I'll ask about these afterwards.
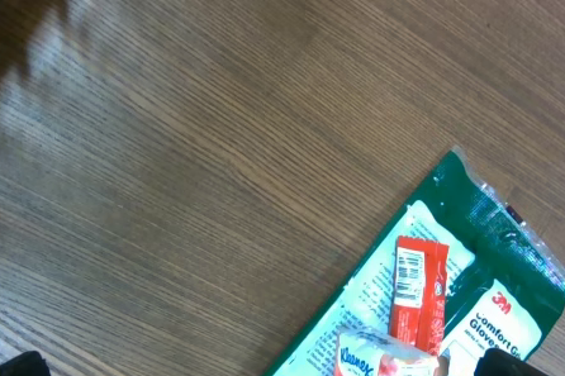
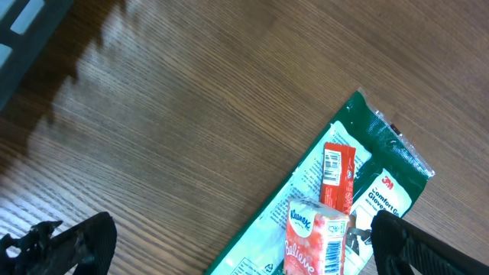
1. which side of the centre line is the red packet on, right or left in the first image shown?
right
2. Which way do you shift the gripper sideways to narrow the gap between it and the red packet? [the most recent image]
right
